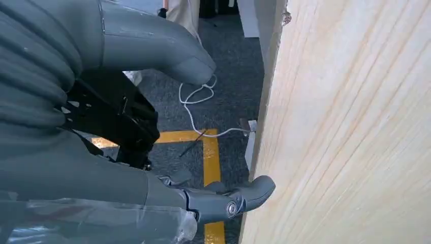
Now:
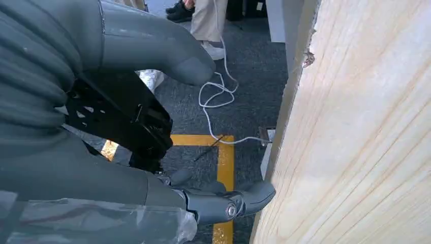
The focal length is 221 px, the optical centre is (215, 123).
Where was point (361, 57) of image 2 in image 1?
[326, 15]
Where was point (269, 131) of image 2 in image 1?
[249, 122]
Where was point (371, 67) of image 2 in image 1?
[334, 24]
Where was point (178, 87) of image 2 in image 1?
[157, 86]
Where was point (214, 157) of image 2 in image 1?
[199, 151]
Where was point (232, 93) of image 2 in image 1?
[211, 88]
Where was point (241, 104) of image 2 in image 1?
[221, 99]
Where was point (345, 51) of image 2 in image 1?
[314, 10]
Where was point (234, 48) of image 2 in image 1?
[210, 44]
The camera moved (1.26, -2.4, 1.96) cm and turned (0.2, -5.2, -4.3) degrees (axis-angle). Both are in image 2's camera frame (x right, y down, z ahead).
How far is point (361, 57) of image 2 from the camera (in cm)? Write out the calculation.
Match in image 1: (326, 15)
Lens distortion: small
Corrected for the turn = (326, 15) rotated by (-0.2, 5.2, 4.3) degrees = (361, 20)
Disparity in y = 20 - 57 = -37 px
Pixels from centre = 20 - 123 = -103 px
Depth = (focal length × move down - pixels from centre × move ahead) / disparity = (221 × (-2.4) - (-103) × 1.96) / (-37) = (-530.4 - (-201.88)) / (-37) = -328.52 / (-37) = 8.9 cm
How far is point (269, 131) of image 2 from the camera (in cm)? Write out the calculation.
Match in image 1: (249, 122)
Lens distortion: small
Corrected for the turn = (249, 122) rotated by (-0.2, 5.2, 4.3) degrees = (270, 126)
Disparity in y = 126 - 131 = -5 px, too small to triangulate
Estimated depth ≈ 109.3 cm
